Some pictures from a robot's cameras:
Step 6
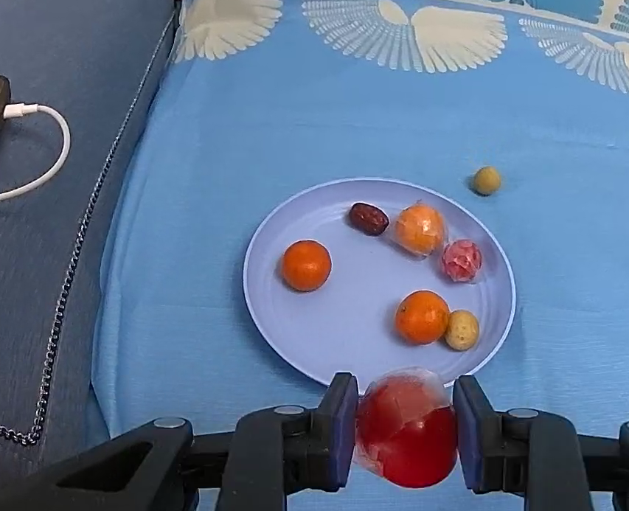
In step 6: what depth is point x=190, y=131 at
About 0.516 m.
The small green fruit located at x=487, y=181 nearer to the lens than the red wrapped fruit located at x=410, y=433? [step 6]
No.
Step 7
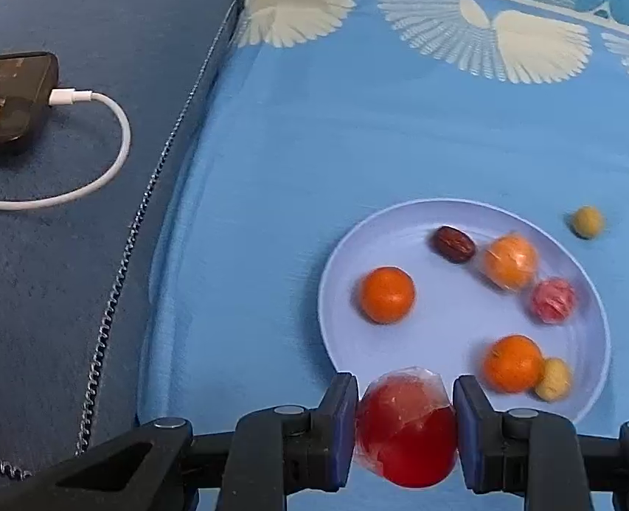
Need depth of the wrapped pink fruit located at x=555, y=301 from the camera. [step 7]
About 0.344 m.
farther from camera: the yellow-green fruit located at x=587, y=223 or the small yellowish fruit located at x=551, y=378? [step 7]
The yellow-green fruit.
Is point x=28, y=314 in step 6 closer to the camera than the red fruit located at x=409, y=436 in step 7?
No.
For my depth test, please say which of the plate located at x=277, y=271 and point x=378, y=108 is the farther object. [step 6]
Point x=378, y=108.
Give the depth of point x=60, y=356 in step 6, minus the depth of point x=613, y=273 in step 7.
-0.073 m.
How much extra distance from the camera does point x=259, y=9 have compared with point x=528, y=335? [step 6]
About 0.274 m.
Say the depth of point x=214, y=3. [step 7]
About 0.482 m.
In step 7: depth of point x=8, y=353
About 0.215 m.
